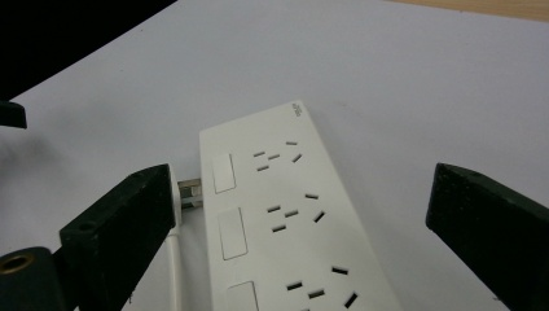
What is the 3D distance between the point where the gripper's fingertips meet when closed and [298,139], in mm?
83

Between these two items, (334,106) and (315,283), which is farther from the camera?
(334,106)

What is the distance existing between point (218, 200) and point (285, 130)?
0.222ft

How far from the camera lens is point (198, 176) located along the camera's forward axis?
222mm

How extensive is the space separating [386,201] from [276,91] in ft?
0.477

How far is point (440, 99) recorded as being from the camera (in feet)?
0.729

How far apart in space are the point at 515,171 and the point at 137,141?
29.3 cm

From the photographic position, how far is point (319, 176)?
171 millimetres

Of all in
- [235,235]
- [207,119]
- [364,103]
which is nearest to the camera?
[235,235]

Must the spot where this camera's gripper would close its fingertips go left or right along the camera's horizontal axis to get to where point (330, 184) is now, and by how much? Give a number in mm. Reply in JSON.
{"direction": "right", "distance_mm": 25}

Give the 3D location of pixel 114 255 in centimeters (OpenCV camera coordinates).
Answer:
(-3.7, 2.3, 6.5)

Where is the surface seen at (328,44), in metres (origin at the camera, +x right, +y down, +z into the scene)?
(0.058, -0.119, 0.301)

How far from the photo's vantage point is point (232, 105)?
269 millimetres

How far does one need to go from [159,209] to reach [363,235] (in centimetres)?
10.2

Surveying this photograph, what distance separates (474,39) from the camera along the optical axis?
0.850ft

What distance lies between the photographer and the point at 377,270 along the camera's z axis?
13.2 centimetres

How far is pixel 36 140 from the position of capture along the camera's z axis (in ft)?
0.980

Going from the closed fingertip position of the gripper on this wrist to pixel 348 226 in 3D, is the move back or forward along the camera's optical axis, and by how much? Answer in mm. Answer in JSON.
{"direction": "forward", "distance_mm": 35}

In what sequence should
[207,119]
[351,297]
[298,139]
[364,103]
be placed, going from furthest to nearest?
[207,119], [364,103], [298,139], [351,297]

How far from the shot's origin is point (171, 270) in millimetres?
155

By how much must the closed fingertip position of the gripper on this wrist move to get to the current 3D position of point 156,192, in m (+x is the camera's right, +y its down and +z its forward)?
(-0.044, 0.005, -0.029)

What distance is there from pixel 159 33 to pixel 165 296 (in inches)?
14.58

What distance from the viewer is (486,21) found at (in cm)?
27.2

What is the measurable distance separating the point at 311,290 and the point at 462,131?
6.19 inches

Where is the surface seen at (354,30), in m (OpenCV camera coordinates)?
(0.088, -0.138, 0.309)

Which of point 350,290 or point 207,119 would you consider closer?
point 350,290
